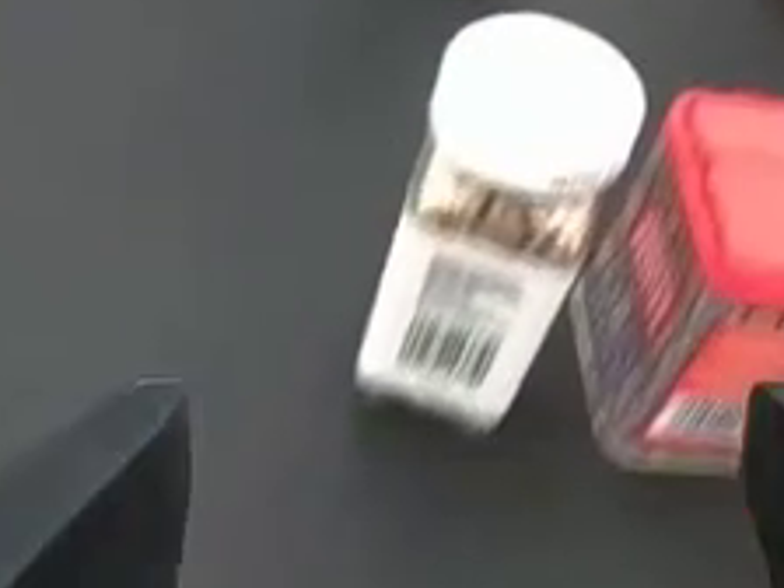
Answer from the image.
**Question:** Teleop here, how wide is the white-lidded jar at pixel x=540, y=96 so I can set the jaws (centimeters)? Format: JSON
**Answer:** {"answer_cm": 4.1}

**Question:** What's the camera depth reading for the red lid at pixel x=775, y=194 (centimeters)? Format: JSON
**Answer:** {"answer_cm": 27.5}

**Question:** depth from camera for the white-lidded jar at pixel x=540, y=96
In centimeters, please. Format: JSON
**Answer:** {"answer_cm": 24.4}

